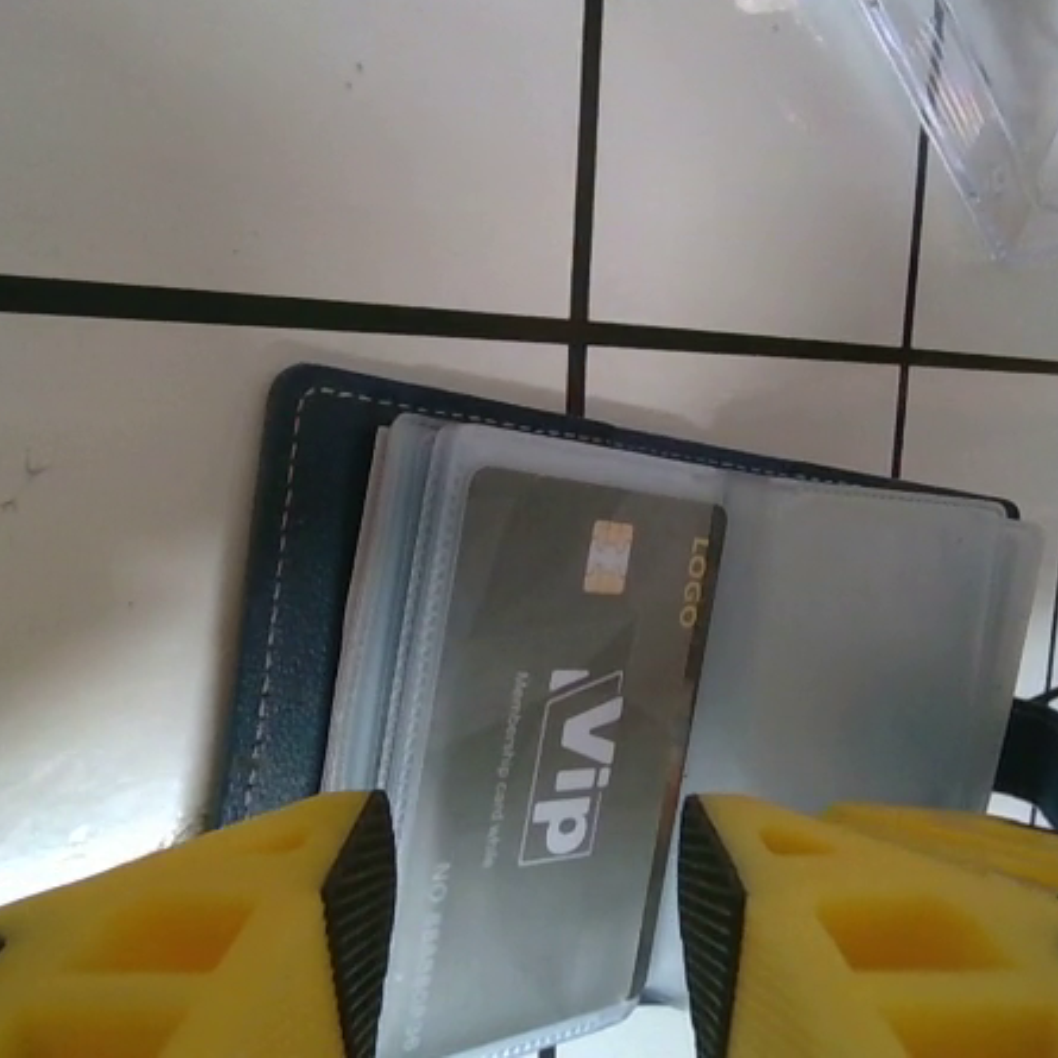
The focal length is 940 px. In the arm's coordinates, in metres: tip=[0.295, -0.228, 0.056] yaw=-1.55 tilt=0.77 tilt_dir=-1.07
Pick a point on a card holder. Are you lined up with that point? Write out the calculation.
Card holder: pixel (276, 607)
Where the gripper would land if lowered vertically: (345, 726)
Error right in the image: about -0.007 m
Error up in the image: about 0.016 m
Image right, in the arm's axes = (cos(yaw), sin(yaw)) = (cos(-1.55), sin(-1.55)) = (0.021, -1.000)
Image up, in the arm's axes = (-sin(yaw), cos(yaw)) = (1.000, 0.021)
Move = error right * image right + error up * image up = -0.007 * (0.021, -1.000) + 0.016 * (1.000, 0.021) = (0.016, 0.007) m
New position = tip + move = (0.295, -0.228) + (0.016, 0.007) = (0.311, -0.221) m
Distance to move = sqrt(0.016^2 + 0.007^2) = 0.017 m
Lined up (within 0.02 m)? 0.017 < 0.02, so yes
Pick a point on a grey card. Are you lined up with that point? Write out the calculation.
Grey card: pixel (562, 704)
Where the gripper would land if lowered vertically: (345, 726)
Error right in the image: about 0.034 m
Error up in the image: about -0.005 m, ignoring height (the point only appears above the landing spot because of the viewpoint)
Image right, in the arm's axes = (cos(yaw), sin(yaw)) = (cos(-1.55), sin(-1.55)) = (0.021, -1.000)
Image up, in the arm's axes = (-sin(yaw), cos(yaw)) = (1.000, 0.021)
Move = error right * image right + error up * image up = 0.034 * (0.021, -1.000) + (-0.005) * (1.000, 0.021) = (-0.004, -0.034) m
New position = tip + move = (0.295, -0.228) + (-0.004, -0.034) = (0.291, -0.262) m
Distance to move = sqrt((-0.004)^2 + (-0.034)^2) = 0.034 m
Lined up (within 0.02 m)? 0.034 >= 0.02, so no
